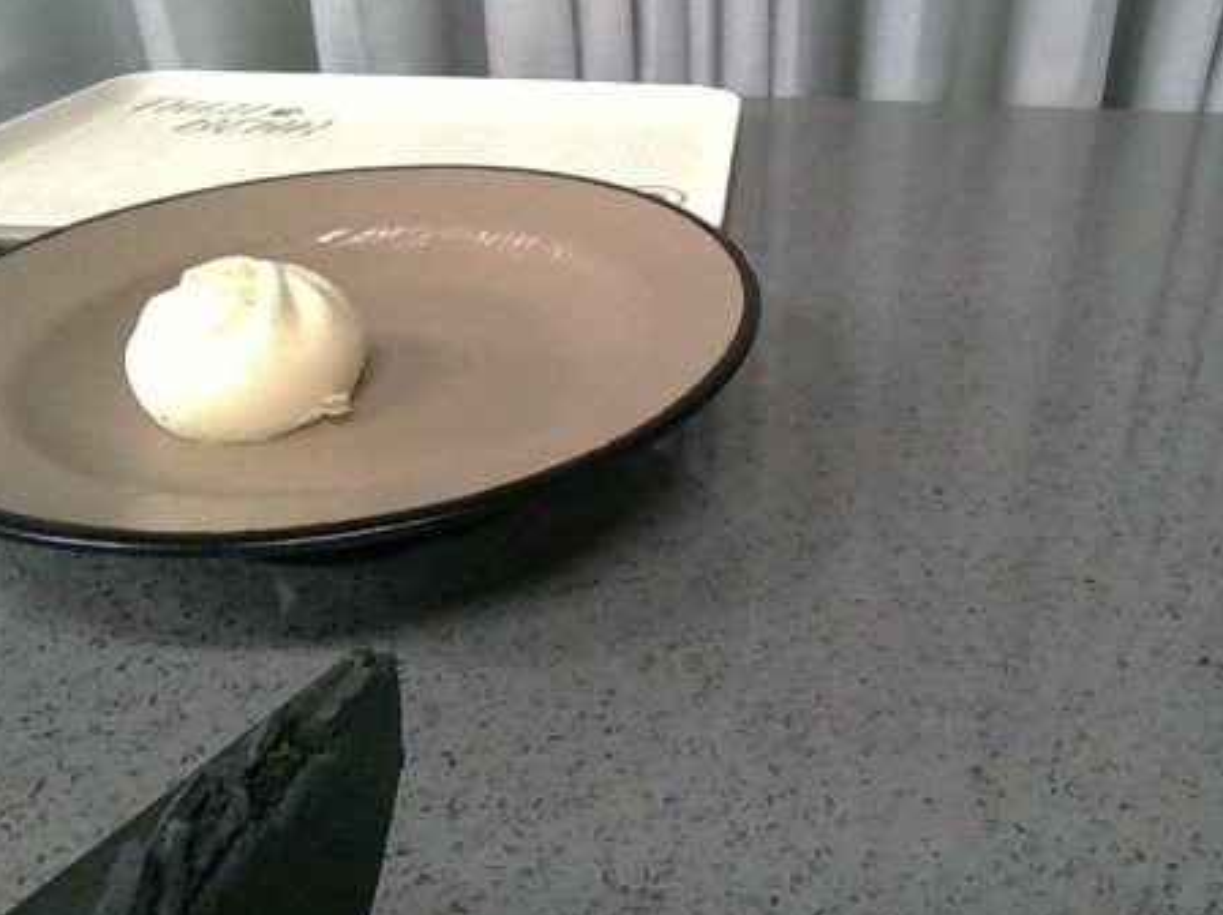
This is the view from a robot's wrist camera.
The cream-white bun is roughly 5.8 cm across.
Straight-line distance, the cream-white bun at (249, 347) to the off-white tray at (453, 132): 38.1 cm.
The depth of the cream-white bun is 26.2 cm.
